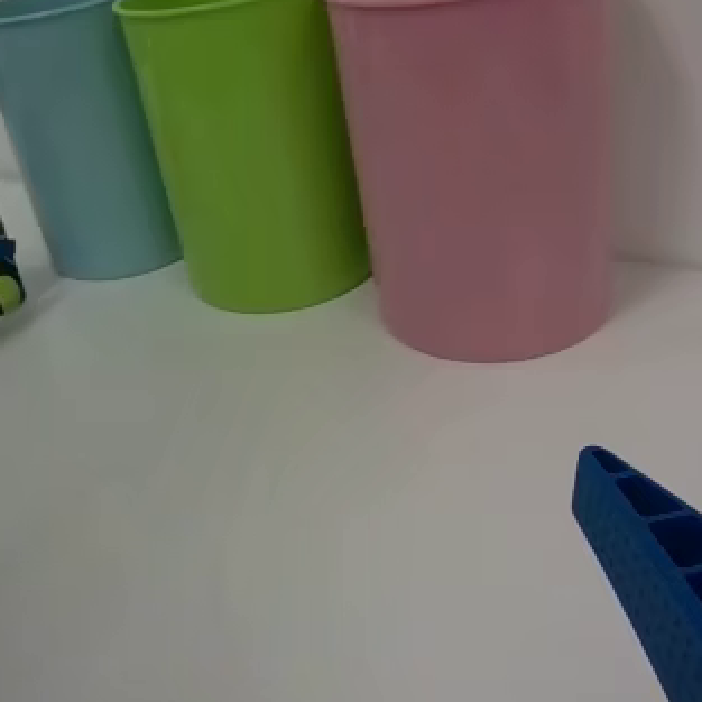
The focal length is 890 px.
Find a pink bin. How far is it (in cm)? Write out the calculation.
Pixel: (478, 115)
Opposite edges: (360, 174), (607, 129)
Size in the image = √((607 − 360)² + (174 − 129)²) = 251 px
Physical size ≈ 13.1 cm
Depth = focal length × physical size / size in the image = 890 × 13.1 / 251 = 46.5 cm
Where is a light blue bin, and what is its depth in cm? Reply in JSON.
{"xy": [63, 79], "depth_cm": 61.6}
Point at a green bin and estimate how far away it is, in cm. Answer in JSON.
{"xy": [243, 99], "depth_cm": 52.6}
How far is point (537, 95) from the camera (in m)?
0.418
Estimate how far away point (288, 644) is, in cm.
36.4
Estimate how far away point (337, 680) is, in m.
0.345
